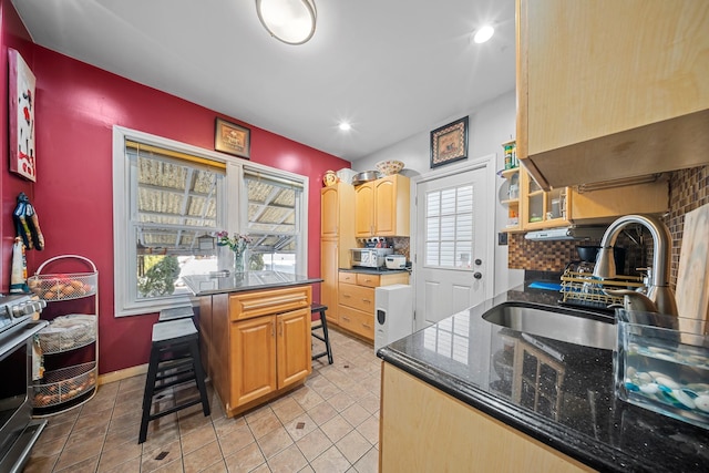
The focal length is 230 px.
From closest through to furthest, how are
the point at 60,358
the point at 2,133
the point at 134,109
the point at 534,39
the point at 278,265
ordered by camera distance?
the point at 534,39
the point at 2,133
the point at 60,358
the point at 134,109
the point at 278,265

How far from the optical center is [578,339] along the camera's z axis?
44.0 inches

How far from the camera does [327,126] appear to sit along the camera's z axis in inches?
114

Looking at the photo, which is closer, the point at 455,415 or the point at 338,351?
the point at 455,415

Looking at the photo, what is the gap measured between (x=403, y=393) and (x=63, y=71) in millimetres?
3208

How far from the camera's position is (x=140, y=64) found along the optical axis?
6.36 ft

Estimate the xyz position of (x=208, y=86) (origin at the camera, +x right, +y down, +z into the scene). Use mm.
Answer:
(-1361, -1397, 2193)

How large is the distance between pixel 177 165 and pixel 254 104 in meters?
1.00

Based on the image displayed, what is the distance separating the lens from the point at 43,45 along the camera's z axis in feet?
5.84

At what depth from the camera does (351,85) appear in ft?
7.15

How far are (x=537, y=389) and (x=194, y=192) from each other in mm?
3055

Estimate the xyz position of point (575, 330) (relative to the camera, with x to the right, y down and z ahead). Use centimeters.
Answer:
(107, 46, 114)

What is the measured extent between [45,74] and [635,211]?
3851 mm

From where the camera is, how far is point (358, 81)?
2.12 meters

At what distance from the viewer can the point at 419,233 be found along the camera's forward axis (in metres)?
3.03

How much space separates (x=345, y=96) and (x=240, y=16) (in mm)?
1043

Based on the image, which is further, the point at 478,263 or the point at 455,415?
the point at 478,263

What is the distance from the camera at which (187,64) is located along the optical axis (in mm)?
1932

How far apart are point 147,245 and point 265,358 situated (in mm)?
1676

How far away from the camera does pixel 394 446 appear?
0.66 m

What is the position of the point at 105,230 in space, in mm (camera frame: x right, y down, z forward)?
(-2109, -47, 1991)

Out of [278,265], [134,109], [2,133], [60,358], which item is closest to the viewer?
[2,133]

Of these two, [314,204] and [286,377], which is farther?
[314,204]
